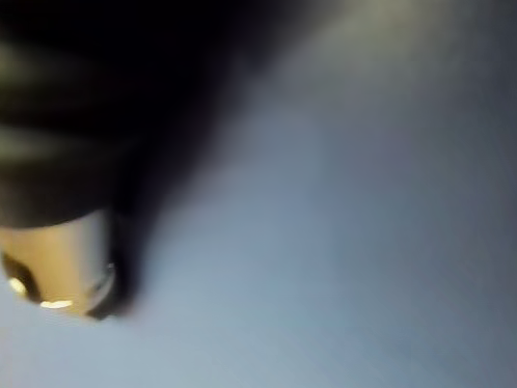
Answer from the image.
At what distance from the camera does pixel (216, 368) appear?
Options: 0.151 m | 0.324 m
0.151 m
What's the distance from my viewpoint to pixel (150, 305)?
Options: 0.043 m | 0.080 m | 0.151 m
0.151 m
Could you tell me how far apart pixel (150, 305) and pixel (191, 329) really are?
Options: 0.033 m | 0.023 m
0.023 m
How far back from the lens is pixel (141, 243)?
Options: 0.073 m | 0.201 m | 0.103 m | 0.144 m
0.144 m
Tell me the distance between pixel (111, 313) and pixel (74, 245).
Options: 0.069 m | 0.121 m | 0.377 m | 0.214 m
0.069 m
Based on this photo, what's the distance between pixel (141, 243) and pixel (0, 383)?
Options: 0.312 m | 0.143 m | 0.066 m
0.143 m
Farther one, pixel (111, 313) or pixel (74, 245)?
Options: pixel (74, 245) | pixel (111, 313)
pixel (111, 313)
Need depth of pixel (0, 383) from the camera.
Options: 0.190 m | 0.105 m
0.190 m
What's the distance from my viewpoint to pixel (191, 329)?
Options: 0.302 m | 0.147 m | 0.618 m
0.147 m
